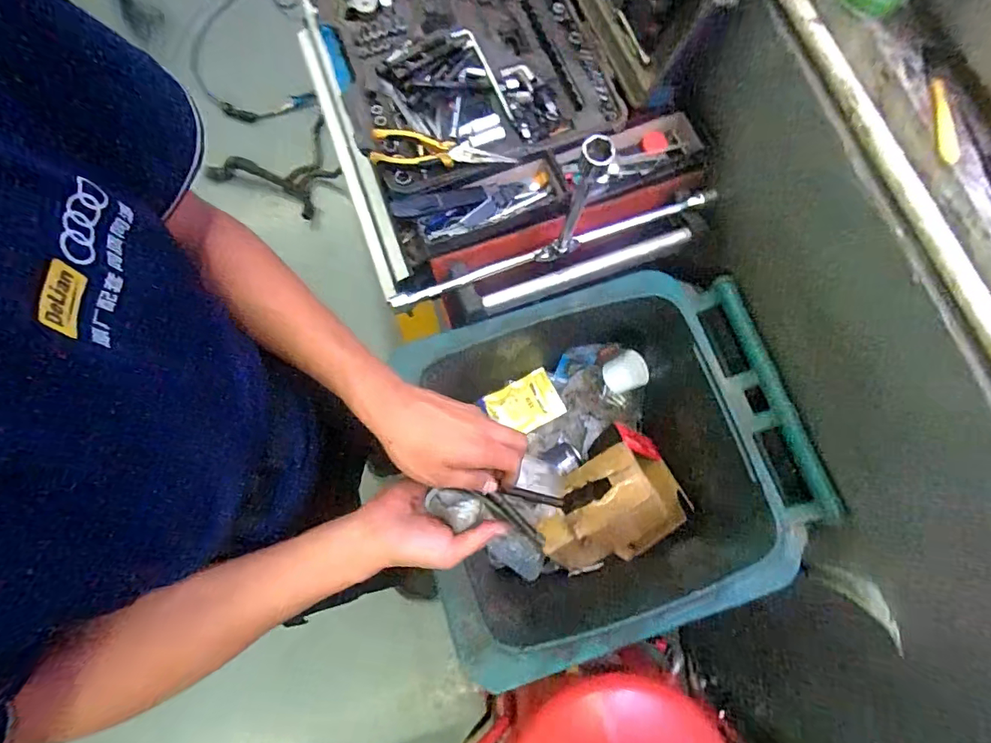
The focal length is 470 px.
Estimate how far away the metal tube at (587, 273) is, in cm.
68.2
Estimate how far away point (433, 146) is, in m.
0.621
